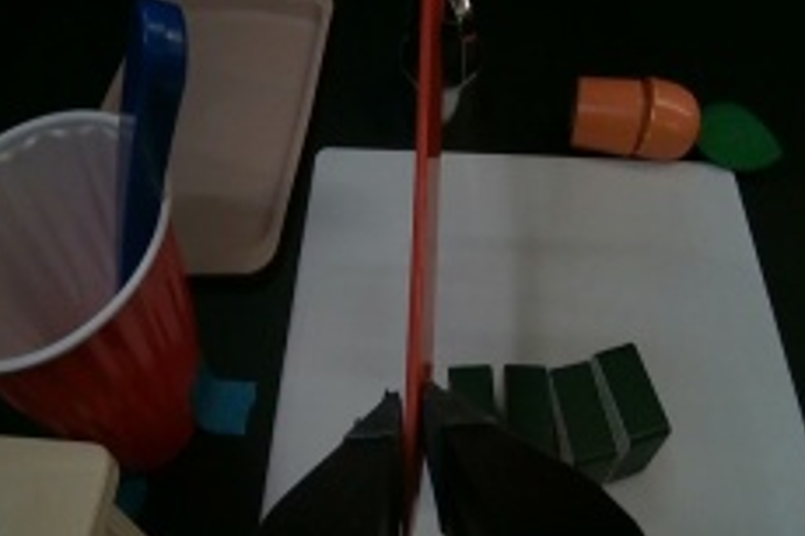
If this were one lens of a stereo pair, which would show the larger disparity between left and right images: the orange toy near 638,117 or the blue knife near 152,103?
=> The blue knife
Which way should I push the blue knife near 152,103 to get it farther from the orange toy near 638,117: right or left, from the camera's view?
=> Left
In a depth visualization where nearer surfaces are drawn brighter, which would appear darker, the orange toy near 638,117 or the blue knife near 152,103?
=> The orange toy
Nudging the blue knife near 152,103 so it sits nearer the image's vertical centre line means moving it which way, right or left?
=> Right
Turn this picture through a half turn: is the orange toy near 638,117 then on the right or left of it?
=> Left
